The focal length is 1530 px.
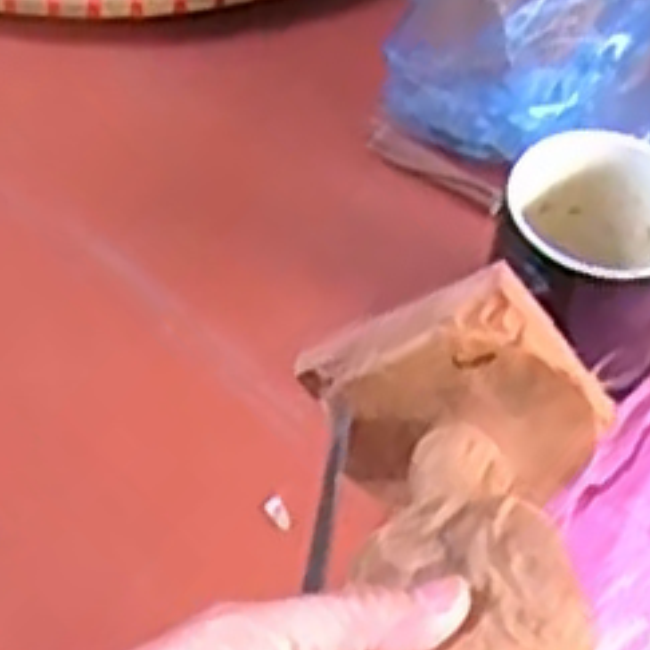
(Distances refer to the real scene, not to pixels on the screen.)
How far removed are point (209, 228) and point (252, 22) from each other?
142 mm

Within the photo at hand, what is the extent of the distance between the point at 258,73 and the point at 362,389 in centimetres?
38.3

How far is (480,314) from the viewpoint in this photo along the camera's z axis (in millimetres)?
442

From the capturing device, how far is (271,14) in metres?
0.820

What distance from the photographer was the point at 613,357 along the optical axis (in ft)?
2.151

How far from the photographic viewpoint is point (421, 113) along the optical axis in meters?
0.757

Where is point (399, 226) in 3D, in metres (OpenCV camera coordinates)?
(0.036, -0.048, 0.744)

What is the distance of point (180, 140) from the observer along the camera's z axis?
0.771 metres

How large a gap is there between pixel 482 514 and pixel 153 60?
0.456 m

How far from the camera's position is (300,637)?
1.234 feet

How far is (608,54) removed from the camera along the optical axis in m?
0.741

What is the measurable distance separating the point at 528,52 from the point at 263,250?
15.3cm

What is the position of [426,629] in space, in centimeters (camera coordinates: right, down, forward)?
(2.4, 7.4, 37.8)

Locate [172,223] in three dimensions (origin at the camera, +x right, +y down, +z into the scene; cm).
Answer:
(-7.4, -5.0, 74.0)

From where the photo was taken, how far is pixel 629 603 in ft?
2.022

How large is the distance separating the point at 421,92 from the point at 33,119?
0.196m

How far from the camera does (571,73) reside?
2.425 feet
